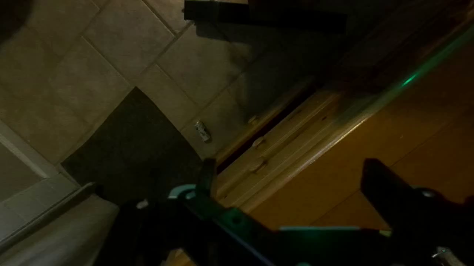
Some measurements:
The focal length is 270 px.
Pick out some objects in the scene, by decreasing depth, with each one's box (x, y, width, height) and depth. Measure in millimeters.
dark gray floor mat: [61, 88, 141, 116]; 1407 mm
beige fabric: [0, 195, 118, 71]; 1076 mm

